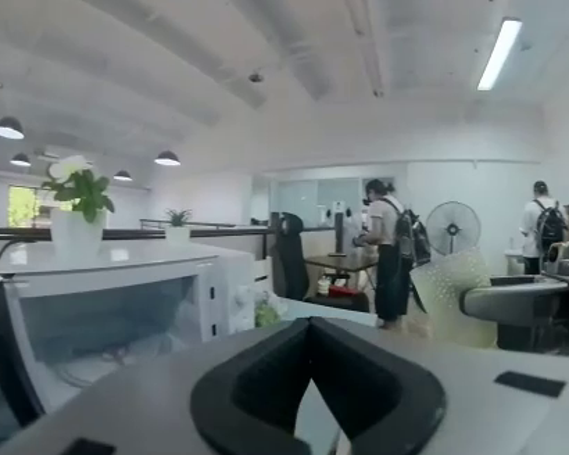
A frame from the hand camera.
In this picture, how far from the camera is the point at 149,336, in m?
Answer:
Roughly 0.4 m
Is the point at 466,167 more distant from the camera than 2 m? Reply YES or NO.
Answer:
YES
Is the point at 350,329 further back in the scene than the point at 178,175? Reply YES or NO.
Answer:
NO
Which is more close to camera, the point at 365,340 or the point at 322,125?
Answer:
The point at 365,340
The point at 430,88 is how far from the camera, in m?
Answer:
Roughly 2.5 m
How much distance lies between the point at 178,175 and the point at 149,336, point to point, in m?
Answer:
Roughly 5.7 m
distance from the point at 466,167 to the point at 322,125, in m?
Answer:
Roughly 2.6 m
